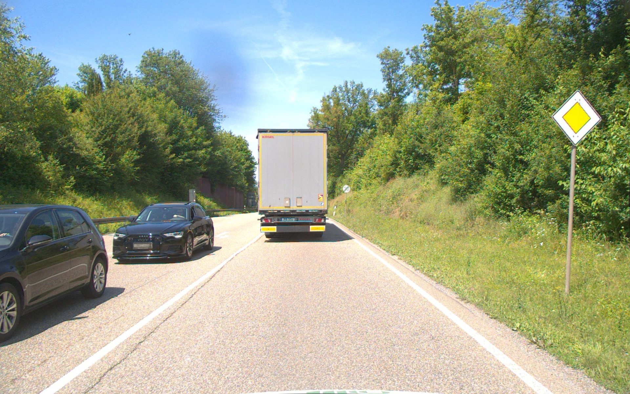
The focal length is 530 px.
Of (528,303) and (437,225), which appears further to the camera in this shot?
(437,225)

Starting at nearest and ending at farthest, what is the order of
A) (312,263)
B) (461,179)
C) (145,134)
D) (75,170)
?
1. (312,263)
2. (461,179)
3. (75,170)
4. (145,134)

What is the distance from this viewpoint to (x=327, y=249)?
15.9 meters

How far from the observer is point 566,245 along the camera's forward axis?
41.1ft

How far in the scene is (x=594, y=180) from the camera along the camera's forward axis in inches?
507

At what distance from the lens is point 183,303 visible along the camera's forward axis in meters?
7.67

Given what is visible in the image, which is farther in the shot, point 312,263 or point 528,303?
point 312,263

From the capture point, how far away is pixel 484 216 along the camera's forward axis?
749 inches

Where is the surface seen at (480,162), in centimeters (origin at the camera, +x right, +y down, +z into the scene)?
(661, -123, 2182)

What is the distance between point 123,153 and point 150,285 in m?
32.2

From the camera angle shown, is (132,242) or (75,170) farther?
(75,170)

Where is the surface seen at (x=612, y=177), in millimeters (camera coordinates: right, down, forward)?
(6444, -343, 11677)

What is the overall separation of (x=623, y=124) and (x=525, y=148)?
6.02 m

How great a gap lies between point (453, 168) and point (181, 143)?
39222mm

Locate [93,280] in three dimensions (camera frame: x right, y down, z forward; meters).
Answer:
(-3.44, 1.26, 8.05)

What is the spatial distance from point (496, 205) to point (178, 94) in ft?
203

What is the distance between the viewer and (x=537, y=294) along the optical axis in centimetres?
781

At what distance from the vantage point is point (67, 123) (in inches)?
1388

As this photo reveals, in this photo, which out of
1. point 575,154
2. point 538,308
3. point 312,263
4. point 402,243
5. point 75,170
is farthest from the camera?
point 75,170

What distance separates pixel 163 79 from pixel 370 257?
2712 inches

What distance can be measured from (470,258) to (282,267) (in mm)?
4306

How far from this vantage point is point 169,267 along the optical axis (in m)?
11.9

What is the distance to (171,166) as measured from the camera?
55.8m
